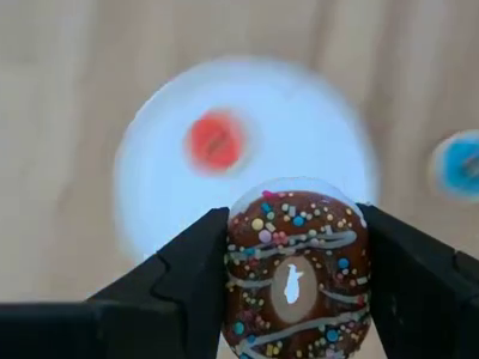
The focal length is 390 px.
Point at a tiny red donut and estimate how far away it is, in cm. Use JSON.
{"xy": [219, 143], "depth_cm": 28.5}
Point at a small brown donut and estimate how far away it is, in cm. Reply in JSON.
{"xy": [298, 263], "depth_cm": 8.5}
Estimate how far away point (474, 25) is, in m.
0.285
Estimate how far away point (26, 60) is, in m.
0.325
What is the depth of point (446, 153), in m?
0.274
